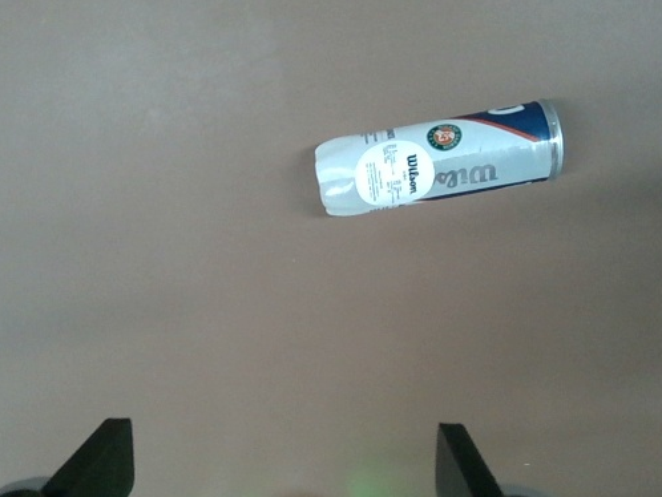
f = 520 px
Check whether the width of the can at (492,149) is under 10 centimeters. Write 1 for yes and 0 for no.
1
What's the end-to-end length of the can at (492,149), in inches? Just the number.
8.4
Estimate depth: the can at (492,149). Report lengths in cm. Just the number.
44.6
